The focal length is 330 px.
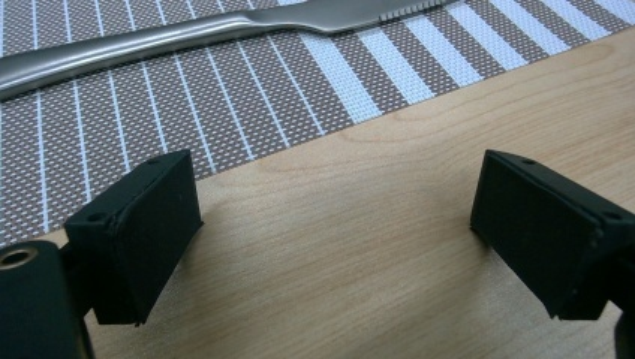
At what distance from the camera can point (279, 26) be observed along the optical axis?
13.5 centimetres

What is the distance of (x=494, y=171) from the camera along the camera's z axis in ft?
0.268

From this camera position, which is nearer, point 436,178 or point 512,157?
point 512,157

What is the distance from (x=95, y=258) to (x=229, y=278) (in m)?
0.038

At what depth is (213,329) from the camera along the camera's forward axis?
85 millimetres

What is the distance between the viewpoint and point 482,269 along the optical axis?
3.66 inches

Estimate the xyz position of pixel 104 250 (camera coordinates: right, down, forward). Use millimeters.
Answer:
(-39, 13, 59)

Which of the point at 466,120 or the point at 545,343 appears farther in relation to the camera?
the point at 466,120

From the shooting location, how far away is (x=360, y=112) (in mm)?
118

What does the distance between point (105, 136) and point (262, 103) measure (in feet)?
0.182

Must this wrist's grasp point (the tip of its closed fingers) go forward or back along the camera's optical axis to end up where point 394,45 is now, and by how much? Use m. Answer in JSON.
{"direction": "forward", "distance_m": 0.028}

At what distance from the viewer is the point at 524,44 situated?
137 mm

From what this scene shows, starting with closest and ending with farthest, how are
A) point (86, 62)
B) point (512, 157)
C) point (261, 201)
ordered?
point (512, 157), point (261, 201), point (86, 62)

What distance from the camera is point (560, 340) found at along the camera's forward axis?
8.5 cm

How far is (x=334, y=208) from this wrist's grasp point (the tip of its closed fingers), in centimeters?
1.5

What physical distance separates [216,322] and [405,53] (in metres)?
0.119

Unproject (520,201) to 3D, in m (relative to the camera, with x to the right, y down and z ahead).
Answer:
(0.046, 0.005, 0.074)

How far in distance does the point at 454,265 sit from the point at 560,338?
0.031 meters

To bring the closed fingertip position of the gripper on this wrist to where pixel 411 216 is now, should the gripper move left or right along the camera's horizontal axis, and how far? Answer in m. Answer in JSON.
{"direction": "right", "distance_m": 0.024}

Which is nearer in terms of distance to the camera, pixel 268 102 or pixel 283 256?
pixel 283 256

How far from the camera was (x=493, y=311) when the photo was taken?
0.088 m

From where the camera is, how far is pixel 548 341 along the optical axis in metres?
0.085

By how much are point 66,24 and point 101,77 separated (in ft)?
0.132

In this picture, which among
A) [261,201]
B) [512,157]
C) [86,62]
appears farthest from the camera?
[86,62]

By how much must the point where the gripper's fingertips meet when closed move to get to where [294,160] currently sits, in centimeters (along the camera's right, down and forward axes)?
(-1.3, -0.2, 0.1)

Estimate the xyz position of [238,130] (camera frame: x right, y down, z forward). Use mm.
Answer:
(-28, -17, 114)

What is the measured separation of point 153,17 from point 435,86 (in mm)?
125
